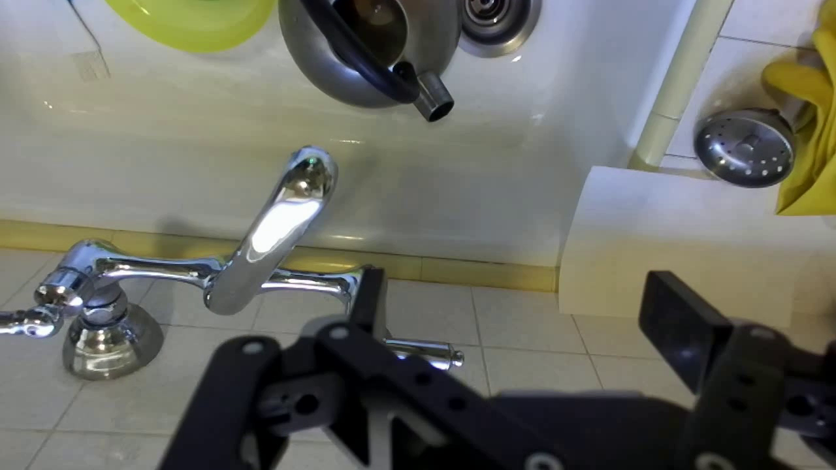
How wide must the gripper open to fit around the spout near x=297, y=201? Report lengths in mm. Leave out the unit.
25
Checking: how far is the spout near x=297, y=201 from my camera right now? Report lengths in mm. Leave out the unit.
258
If I drew a straight line from the spout near x=297, y=201 to the tap near x=114, y=337, how long would it be? Report lengths in mm. Leave out the unit.
237
whats closer to the camera the paper near x=686, y=226 or the tap near x=114, y=337
tap
